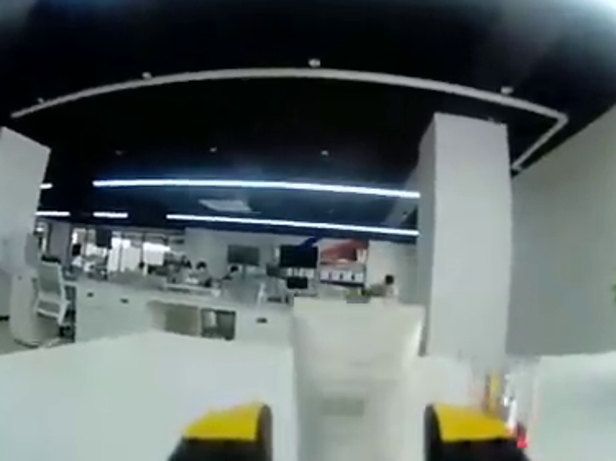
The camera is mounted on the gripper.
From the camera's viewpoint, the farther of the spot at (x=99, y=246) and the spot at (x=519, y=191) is the spot at (x=99, y=246).
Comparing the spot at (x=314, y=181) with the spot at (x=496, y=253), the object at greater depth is the spot at (x=314, y=181).
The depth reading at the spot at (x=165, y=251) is 4.80 metres.
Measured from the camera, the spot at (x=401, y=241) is 4.65 metres away.
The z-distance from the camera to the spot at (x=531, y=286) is 2.94 metres.
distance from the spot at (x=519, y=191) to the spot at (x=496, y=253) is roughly 1.38 metres
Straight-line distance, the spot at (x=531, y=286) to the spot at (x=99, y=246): 5.81 metres.
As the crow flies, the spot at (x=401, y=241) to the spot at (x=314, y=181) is 1.46 metres.
